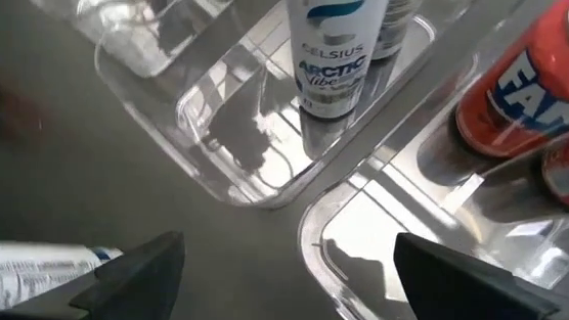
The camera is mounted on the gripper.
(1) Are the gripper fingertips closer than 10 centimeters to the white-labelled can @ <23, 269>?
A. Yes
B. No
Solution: B
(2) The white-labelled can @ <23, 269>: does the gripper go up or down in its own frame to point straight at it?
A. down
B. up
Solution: A
